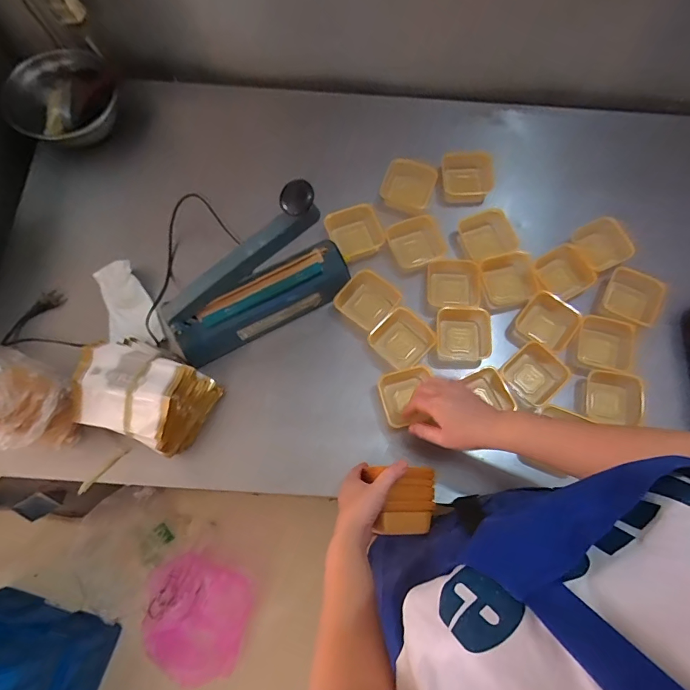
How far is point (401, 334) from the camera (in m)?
0.669
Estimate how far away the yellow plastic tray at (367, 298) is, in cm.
71.0
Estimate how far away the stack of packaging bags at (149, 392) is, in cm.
62.9
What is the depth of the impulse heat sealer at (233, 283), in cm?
60.4
